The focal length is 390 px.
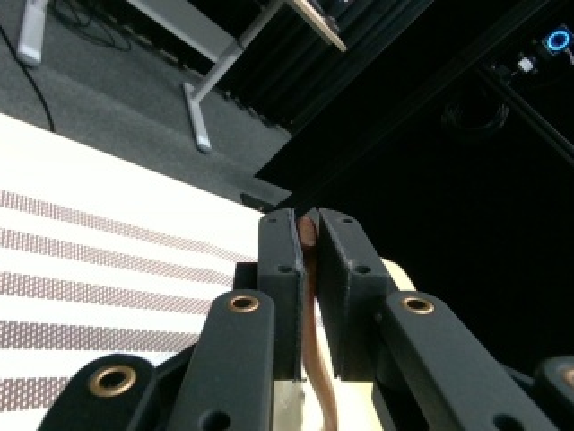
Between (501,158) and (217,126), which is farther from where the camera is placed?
(217,126)

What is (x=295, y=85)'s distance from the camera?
2476 millimetres

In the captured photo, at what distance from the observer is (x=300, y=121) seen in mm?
2696

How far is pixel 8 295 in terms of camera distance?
156mm

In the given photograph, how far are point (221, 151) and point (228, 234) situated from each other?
1678 mm

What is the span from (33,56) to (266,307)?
1.574 meters

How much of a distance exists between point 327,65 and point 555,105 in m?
1.426

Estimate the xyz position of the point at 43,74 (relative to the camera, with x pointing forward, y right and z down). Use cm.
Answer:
(131.8, -85.1, -49.3)

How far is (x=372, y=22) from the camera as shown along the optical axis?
89.30 inches

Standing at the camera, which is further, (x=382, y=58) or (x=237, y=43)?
(x=237, y=43)

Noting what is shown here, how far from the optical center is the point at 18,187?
0.190 meters

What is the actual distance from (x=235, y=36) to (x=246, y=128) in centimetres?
53.4

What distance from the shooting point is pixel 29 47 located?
128.3 centimetres

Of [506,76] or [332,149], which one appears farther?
[332,149]

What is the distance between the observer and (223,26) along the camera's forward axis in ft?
6.430

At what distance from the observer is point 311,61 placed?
93.38 inches

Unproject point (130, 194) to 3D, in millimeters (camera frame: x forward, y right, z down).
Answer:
(248, -102, -13)
